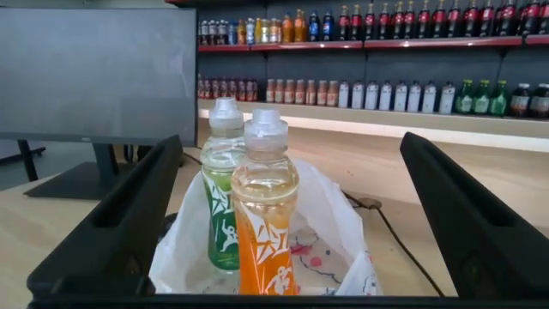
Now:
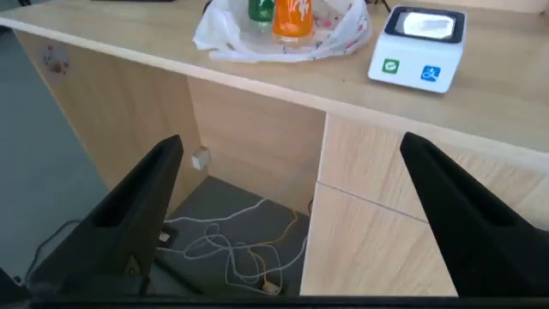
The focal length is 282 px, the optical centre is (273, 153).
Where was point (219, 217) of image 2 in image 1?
out of view
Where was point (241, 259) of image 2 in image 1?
out of view
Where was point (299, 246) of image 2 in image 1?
out of view
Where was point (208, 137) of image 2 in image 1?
out of view
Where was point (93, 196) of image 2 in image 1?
out of view
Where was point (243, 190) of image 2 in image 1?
out of view
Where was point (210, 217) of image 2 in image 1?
out of view
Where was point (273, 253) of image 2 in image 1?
out of view
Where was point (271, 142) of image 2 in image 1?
out of view
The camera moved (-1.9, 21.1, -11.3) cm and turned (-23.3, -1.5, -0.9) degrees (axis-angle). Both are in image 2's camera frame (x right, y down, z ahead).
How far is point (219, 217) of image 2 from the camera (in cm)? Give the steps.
Match in image 1: out of view, so can't triangulate
Depth ≈ 140.8 cm
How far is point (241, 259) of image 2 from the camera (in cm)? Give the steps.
Match in image 1: out of view, so can't triangulate
Depth ≈ 125.0 cm
